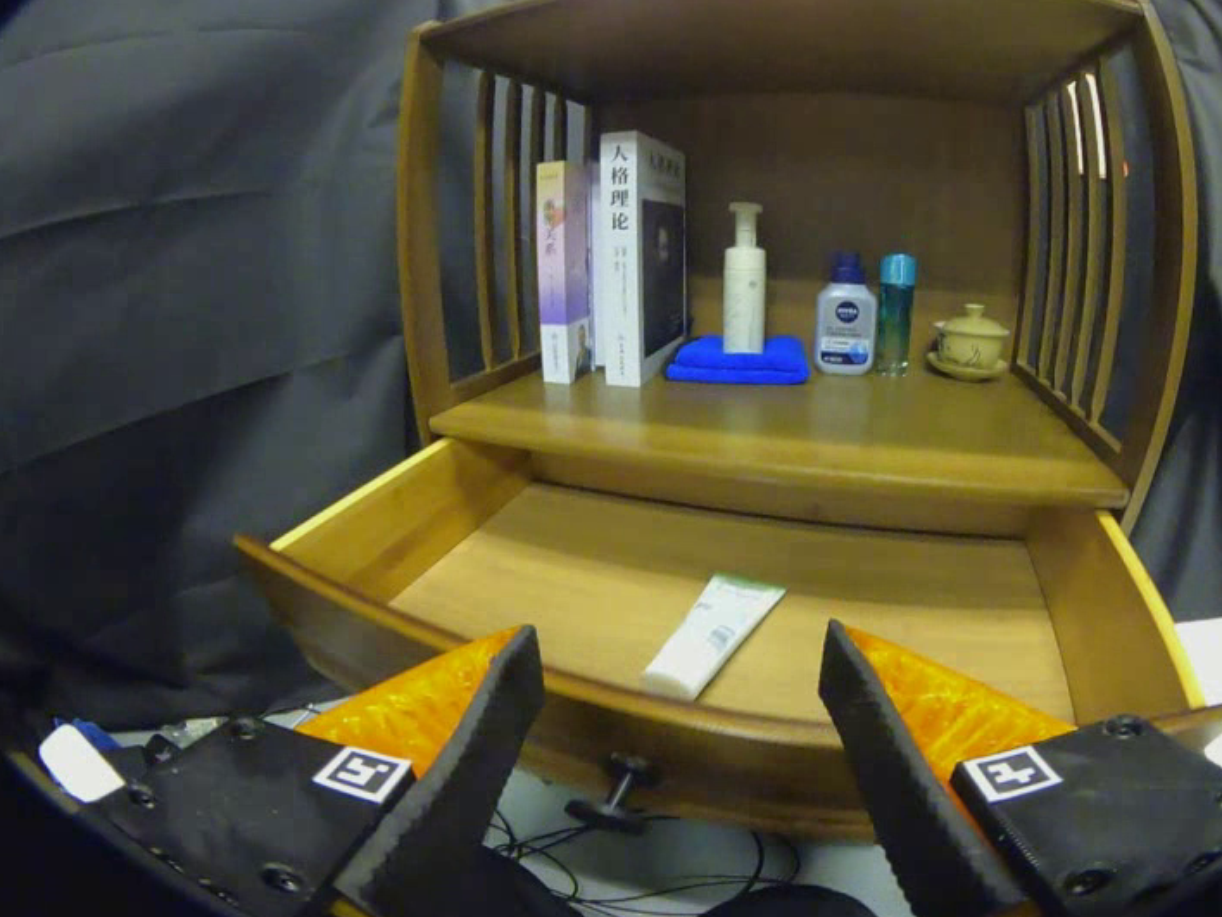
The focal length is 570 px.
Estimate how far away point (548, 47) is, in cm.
39.9
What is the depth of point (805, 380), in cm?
53.4
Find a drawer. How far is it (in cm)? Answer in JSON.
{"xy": [468, 548], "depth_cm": 43.4}
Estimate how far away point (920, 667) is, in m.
0.12
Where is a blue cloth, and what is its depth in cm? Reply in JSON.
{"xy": [775, 366], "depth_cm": 52.6}
